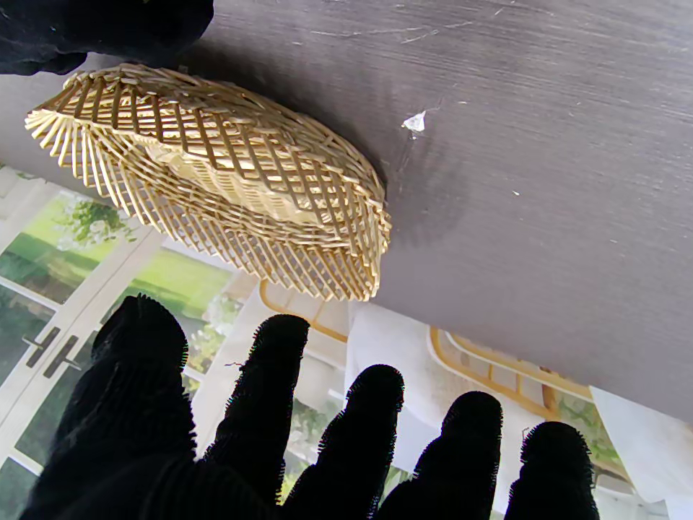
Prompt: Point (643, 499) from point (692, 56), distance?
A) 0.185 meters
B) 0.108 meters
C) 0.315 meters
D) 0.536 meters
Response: D

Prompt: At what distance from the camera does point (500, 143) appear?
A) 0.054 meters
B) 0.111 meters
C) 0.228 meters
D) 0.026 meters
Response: C

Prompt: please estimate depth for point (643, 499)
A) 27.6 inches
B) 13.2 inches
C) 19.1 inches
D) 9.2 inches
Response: C

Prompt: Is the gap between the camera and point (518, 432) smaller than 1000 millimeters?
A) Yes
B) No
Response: A

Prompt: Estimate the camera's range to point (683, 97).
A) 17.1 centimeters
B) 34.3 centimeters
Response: A

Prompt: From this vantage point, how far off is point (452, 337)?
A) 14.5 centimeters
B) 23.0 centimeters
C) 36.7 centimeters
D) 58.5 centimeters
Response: D

